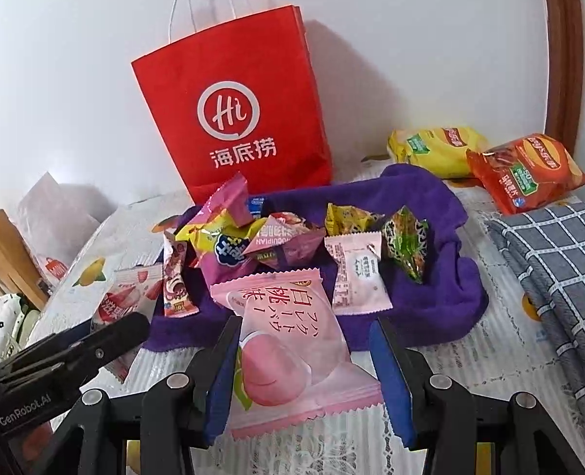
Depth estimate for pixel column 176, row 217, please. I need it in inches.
Roughly 19.8 in.
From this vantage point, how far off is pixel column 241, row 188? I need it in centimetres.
Its depth is about 32.4 cm.
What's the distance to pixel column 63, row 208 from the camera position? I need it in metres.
About 0.513 m from the camera.
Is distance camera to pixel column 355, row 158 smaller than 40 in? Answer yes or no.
Yes.
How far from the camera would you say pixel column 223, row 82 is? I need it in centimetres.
The depth is 33.6 cm.
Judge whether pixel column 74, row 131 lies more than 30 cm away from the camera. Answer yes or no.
Yes.
